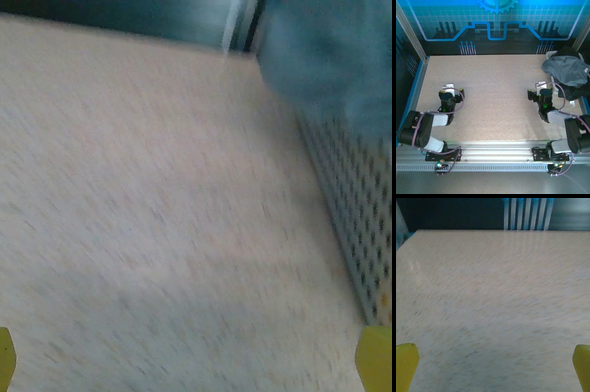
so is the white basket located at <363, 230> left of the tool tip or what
Nope.
